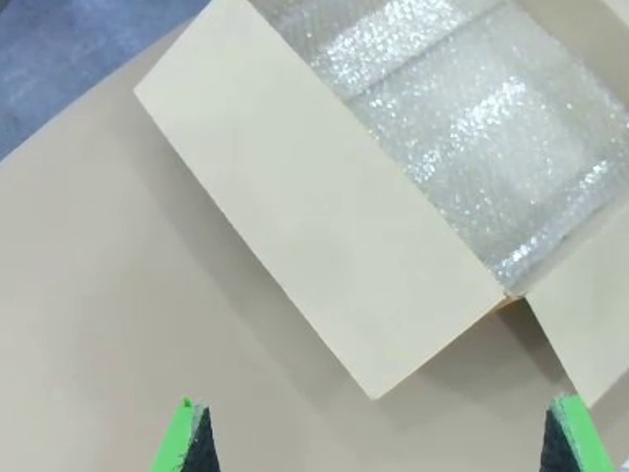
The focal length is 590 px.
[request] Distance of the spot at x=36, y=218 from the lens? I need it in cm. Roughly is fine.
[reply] 53
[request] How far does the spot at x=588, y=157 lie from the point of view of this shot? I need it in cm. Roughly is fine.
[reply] 51
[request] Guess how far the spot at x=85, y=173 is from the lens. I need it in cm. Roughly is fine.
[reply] 54
